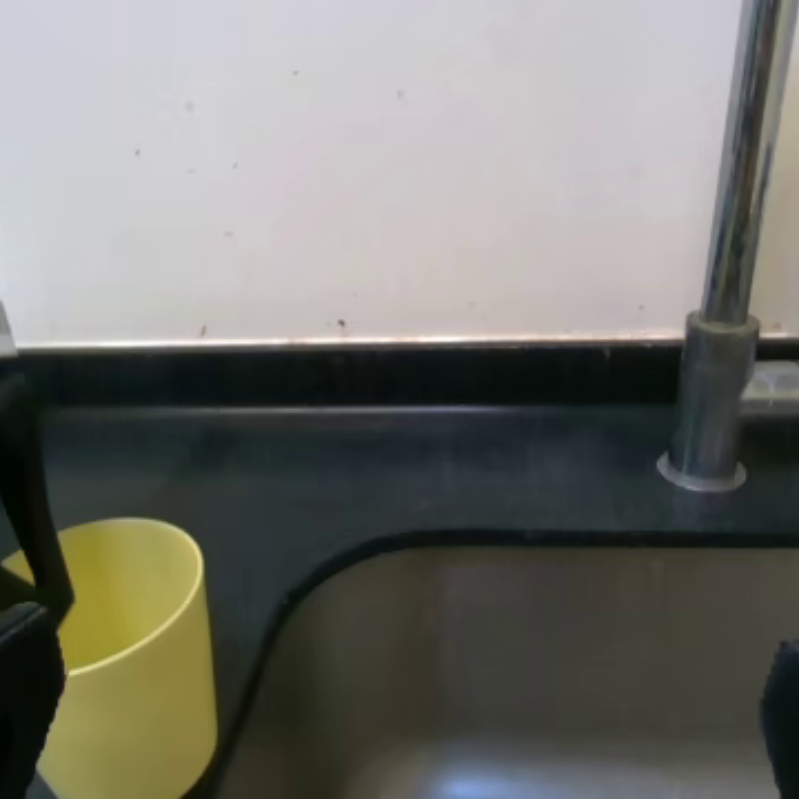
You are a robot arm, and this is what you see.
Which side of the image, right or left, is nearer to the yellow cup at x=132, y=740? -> left
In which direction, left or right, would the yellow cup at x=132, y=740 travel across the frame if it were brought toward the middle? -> right
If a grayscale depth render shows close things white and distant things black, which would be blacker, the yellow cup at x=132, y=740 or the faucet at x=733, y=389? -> the faucet
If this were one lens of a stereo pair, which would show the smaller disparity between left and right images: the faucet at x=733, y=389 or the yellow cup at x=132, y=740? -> the faucet
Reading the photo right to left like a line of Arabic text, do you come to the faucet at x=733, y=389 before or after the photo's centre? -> before
